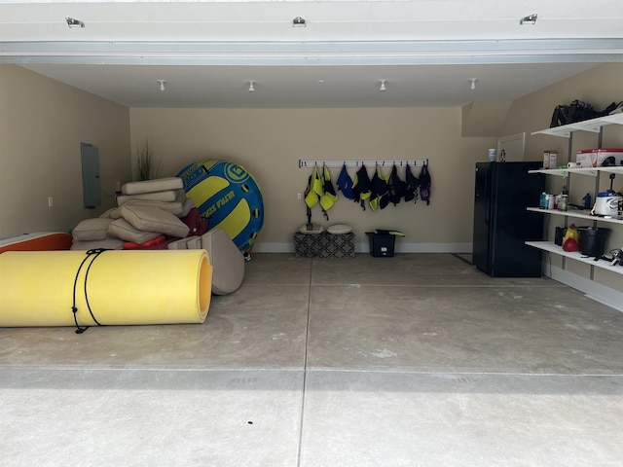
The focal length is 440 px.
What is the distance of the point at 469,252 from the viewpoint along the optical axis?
24.7 ft

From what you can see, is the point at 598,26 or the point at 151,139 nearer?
the point at 598,26

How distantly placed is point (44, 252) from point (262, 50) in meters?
2.57

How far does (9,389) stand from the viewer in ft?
8.87

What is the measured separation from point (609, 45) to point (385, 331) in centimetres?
267

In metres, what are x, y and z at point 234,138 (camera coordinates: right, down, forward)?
(-1.29, -1.58, 7.38)

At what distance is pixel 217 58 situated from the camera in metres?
3.42

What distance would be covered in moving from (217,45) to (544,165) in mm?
3999

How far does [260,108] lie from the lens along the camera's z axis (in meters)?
7.26

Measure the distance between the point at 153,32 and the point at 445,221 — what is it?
5692mm

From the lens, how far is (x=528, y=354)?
3.19 meters

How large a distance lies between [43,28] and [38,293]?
200cm

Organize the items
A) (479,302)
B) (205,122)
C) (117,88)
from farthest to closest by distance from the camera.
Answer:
(205,122)
(117,88)
(479,302)

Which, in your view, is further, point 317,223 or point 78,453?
point 317,223

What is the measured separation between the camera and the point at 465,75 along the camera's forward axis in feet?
16.1

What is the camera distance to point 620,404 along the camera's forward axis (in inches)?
98.6

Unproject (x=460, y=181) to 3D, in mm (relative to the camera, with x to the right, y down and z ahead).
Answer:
(2499, -871, 7430)

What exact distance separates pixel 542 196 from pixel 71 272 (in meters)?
4.98

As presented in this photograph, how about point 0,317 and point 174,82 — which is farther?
point 174,82

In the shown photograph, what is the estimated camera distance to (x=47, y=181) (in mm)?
4949

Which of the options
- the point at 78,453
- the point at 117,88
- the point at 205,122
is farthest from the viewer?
the point at 205,122

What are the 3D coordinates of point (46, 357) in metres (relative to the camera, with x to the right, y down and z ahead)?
(-1.89, 0.89, 3.17)

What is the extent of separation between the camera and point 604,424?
2307 mm
